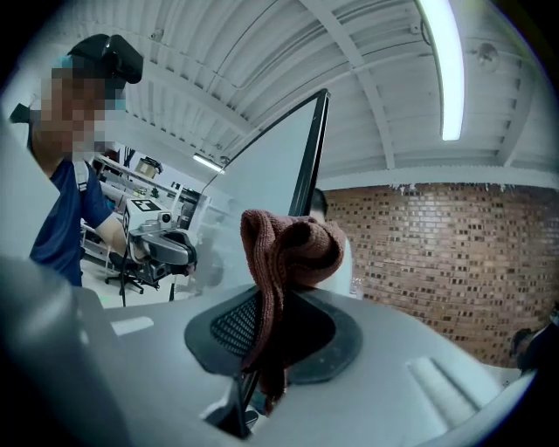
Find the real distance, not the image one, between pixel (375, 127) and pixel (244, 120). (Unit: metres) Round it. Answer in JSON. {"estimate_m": 1.6}
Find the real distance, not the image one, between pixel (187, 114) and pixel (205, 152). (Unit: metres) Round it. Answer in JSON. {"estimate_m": 1.0}
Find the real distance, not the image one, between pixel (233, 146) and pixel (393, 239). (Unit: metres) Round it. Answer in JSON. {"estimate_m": 2.7}
